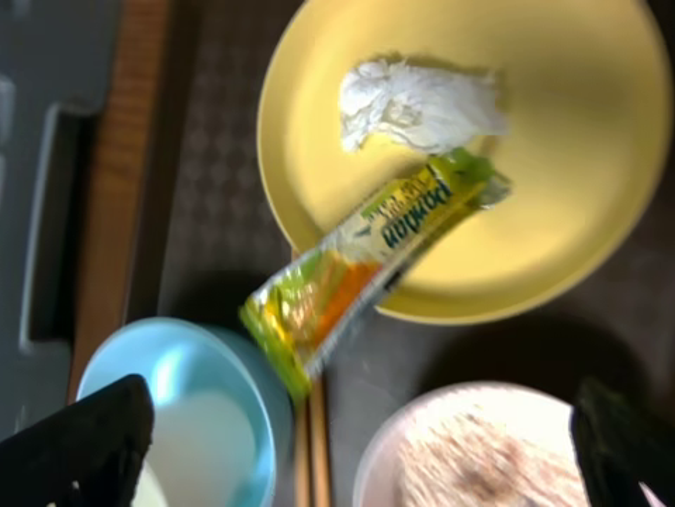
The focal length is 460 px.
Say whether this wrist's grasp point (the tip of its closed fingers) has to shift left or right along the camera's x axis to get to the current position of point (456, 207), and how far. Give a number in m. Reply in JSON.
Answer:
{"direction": "right", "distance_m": 0.052}

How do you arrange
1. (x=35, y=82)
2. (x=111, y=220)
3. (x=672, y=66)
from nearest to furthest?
(x=672, y=66), (x=35, y=82), (x=111, y=220)

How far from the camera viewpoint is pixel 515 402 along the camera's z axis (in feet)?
0.595

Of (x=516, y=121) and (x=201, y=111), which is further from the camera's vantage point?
(x=201, y=111)

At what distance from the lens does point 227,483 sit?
0.727ft

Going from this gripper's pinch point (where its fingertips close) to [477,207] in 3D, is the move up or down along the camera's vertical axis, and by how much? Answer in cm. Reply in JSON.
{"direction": "up", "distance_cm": 5.6}

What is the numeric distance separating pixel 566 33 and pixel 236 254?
20.1 cm

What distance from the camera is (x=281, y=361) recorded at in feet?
0.670

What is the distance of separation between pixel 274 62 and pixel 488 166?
12.0cm

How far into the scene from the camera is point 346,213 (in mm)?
237

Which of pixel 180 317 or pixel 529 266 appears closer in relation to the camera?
pixel 529 266

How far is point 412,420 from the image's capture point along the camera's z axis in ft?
0.660

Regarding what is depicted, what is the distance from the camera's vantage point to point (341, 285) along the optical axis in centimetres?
20.3

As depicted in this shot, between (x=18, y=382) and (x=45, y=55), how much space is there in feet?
0.627

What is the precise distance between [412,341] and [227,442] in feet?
0.351

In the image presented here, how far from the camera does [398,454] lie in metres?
0.217

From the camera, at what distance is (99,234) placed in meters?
0.298

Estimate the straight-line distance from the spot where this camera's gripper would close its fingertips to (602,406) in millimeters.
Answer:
50

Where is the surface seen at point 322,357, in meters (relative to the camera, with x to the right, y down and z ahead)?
(-0.006, 0.045, 0.200)

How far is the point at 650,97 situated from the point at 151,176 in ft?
0.871

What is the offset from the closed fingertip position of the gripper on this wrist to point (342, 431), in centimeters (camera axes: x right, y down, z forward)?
(-0.1, 6.2, 15.2)

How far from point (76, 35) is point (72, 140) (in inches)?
2.41

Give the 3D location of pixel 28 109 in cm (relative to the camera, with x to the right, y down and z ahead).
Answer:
(-17.1, -8.0, 25.8)

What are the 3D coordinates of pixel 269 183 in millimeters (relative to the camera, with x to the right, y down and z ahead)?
(-35, -36, 238)

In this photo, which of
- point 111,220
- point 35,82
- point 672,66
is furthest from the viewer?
point 111,220

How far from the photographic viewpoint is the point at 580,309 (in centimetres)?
20.7
